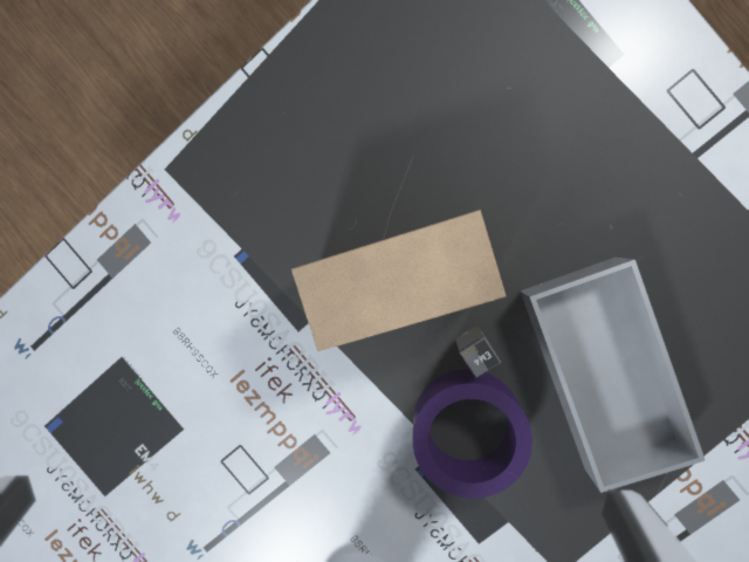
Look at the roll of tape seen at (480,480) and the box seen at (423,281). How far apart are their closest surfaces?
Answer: 7.2 centimeters
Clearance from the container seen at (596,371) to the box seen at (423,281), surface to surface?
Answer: 3.1 centimeters
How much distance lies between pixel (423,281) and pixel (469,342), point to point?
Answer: 9.5 centimeters
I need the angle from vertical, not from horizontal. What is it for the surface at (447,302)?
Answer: 90°
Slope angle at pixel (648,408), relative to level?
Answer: 0°
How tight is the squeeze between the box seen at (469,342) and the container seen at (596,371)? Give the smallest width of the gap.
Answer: 4.2 centimeters
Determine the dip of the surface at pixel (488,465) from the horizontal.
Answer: 90°
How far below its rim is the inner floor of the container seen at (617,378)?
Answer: 4.1 centimeters
